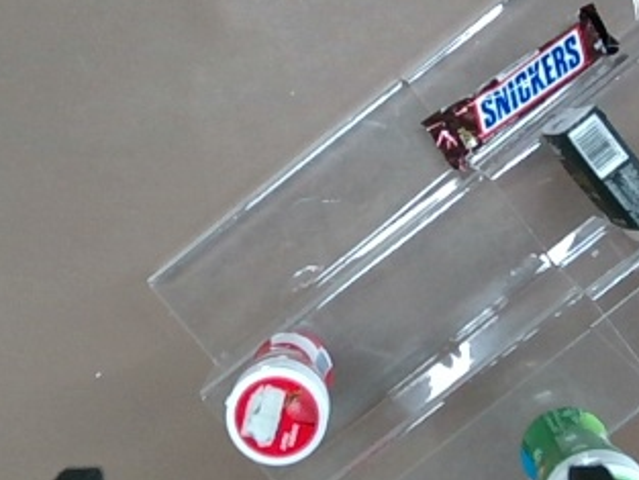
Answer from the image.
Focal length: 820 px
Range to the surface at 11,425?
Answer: Somewhere near 62.9 cm.
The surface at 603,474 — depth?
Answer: Its depth is about 13.7 cm.
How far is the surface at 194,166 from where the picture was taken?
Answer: Somewhere near 59.4 cm.
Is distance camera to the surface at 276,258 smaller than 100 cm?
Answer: Yes.
